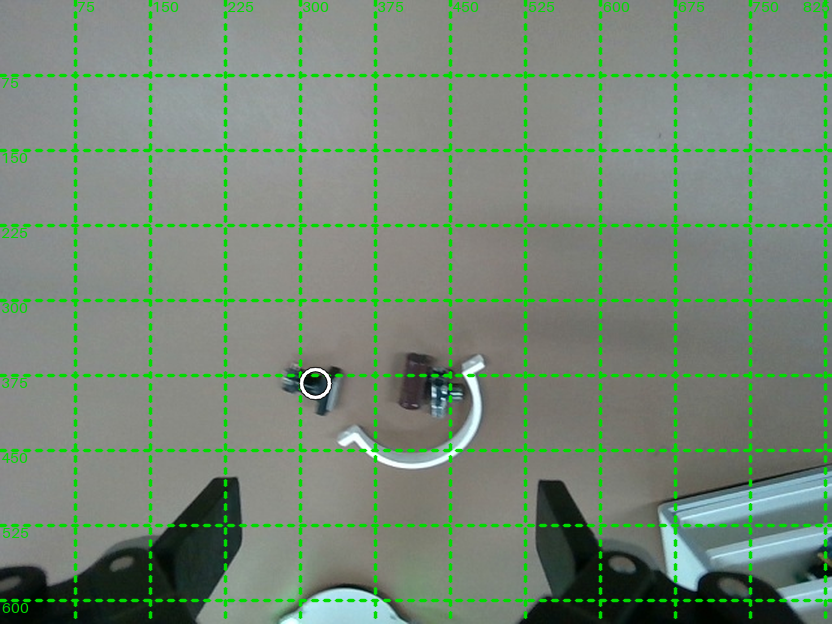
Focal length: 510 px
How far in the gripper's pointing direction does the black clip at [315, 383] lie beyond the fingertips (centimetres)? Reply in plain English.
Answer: In the gripper's forward direction, the gap from the tips to the black clip at [315, 383] measures 42.1 cm.
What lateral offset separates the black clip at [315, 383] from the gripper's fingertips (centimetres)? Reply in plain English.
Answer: Relative to the jaws, the side-to-side position of the black clip at [315, 383] is 11.3 cm left.
